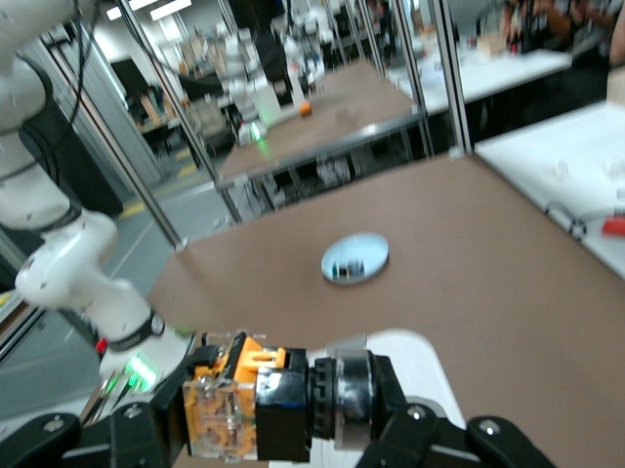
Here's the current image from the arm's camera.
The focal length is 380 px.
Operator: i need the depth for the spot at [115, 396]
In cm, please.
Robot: It's about 83.1 cm away.
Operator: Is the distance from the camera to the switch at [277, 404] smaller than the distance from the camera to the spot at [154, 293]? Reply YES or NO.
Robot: YES
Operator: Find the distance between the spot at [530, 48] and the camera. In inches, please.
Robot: I'd estimate 84.5 in.
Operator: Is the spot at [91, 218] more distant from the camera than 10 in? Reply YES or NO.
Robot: YES
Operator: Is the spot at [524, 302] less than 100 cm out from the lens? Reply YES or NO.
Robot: YES
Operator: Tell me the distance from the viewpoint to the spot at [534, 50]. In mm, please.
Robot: About 2162 mm.
